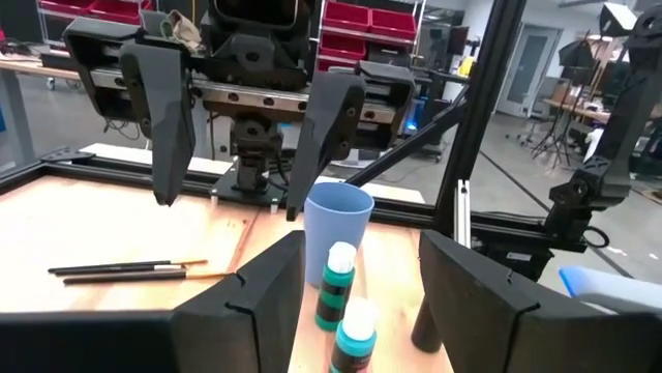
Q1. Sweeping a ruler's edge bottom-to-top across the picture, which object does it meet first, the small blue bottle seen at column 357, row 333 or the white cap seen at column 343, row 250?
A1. The small blue bottle.

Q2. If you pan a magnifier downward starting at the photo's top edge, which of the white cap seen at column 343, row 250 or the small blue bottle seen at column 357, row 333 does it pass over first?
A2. The white cap.

